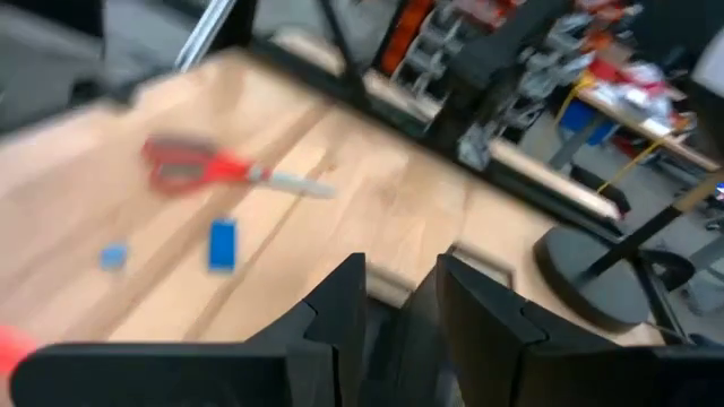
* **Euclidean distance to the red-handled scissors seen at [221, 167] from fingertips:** 30.4 centimeters
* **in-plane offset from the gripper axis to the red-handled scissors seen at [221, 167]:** left 15.4 centimeters and down 3.8 centimeters
